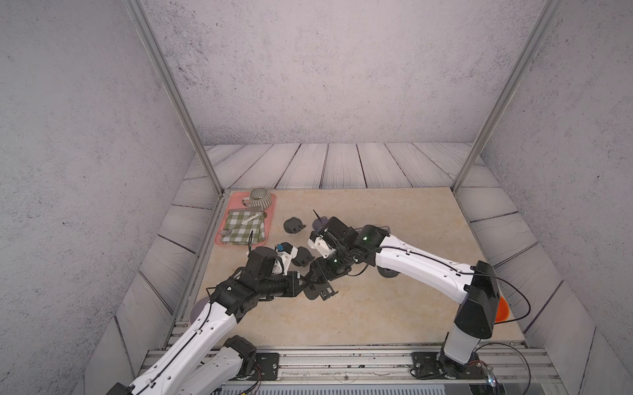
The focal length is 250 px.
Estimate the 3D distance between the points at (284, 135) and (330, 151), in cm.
21.4
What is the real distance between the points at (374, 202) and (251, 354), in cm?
79.4
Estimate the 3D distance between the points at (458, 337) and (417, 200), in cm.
73.1
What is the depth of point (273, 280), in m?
0.64
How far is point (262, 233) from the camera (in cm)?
106.0
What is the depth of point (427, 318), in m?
0.84
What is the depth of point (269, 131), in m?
1.04
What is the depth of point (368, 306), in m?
0.87
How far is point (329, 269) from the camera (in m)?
0.66
